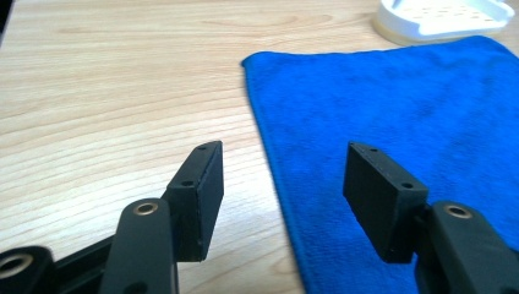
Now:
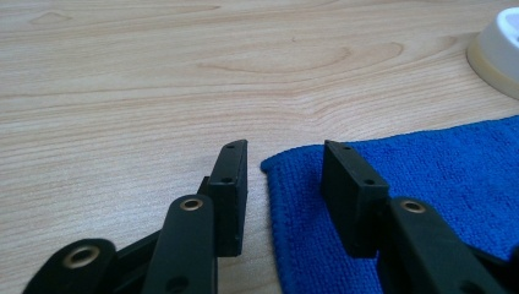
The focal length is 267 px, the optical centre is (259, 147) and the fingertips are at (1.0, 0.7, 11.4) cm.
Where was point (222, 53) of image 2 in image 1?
[217, 16]
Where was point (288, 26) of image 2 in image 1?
[258, 5]
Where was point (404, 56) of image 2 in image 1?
[332, 21]
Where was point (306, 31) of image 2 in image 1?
[269, 7]
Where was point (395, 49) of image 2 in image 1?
[326, 18]
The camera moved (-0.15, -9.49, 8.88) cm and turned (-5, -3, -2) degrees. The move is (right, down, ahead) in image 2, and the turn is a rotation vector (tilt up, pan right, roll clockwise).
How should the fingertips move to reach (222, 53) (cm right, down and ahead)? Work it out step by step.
Same point in image 1: (217, 16)
Lens distortion: small
Corrected for the turn = (217, 16) rotated by (5, 3, 2) degrees = (235, -15)
Disparity in y = -15 - 53 = -68 px
Pixels from centre = -15 - 147 = -162 px
Depth = (focal length × move down - pixels from centre × move ahead) / disparity = (267 × (-9.49) - (-162) × 8.88) / (-68) = (-2533.83 - (-1438.56)) / (-68) = -1095.27 / (-68) = 16.1 cm
Right of the camera = (x - centre x) × depth / focal length = (222 - 259) × 16.1 / 267 = -2.2 cm
Down from the camera = (y - centre y) × depth / focal length = (53 - 147) × 16.1 / 267 = -5.7 cm
From the fingertips = (right, down, depth) - fingertips = (-2.2, -5.7, 16.1) - (1.0, 0.7, 11.4) = (-3.2, -6.4, 4.7) cm
Between the fingers? no
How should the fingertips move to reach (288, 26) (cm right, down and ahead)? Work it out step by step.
Same point in image 1: (258, 5)
Lens distortion: small
Corrected for the turn = (258, 5) rotated by (5, 3, 2) degrees = (278, -26)
Disparity in y = -26 - 26 = -52 px
Pixels from centre = -26 - 147 = -173 px
Depth = (focal length × move down - pixels from centre × move ahead) / disparity = (267 × (-9.49) - (-173) × 8.88) / (-52) = (-2533.83 - (-1536.24)) / (-52) = -997.59 / (-52) = 19.2 cm
Right of the camera = (x - centre x) × depth / focal length = (288 - 259) × 19.2 / 267 = 2.1 cm
Down from the camera = (y - centre y) × depth / focal length = (26 - 147) × 19.2 / 267 = -8.7 cm
From the fingertips = (right, down, depth) - fingertips = (2.1, -8.7, 19.2) - (1.0, 0.7, 11.4) = (1.1, -9.4, 7.8) cm
Between the fingers? no
